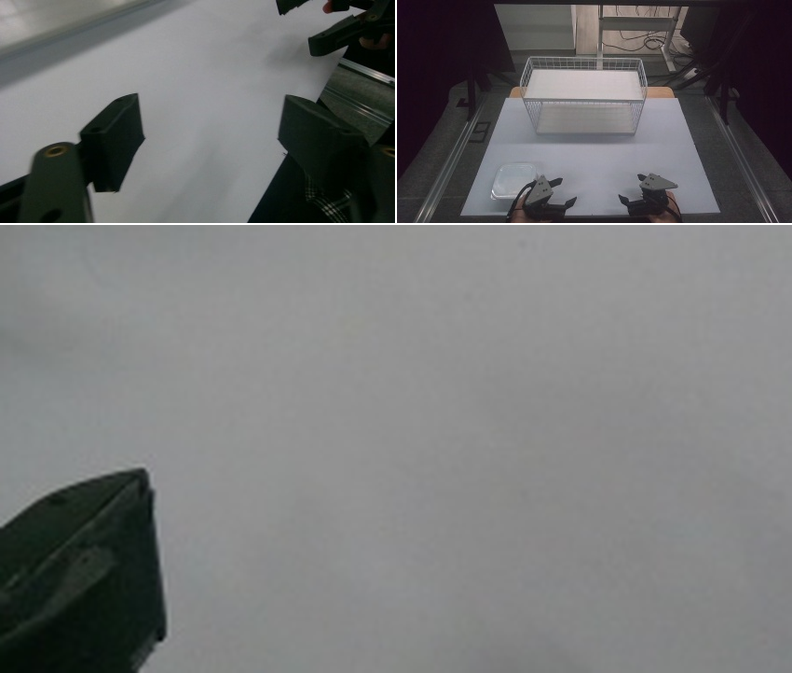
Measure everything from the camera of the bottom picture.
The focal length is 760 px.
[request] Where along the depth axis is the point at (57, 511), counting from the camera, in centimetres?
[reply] 8.5
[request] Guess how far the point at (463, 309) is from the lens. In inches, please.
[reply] 8.1
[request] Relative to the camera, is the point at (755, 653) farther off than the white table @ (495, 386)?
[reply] no
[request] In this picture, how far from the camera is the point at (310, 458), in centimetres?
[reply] 18.0
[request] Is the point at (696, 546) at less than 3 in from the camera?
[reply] no
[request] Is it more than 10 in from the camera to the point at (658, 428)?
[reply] no
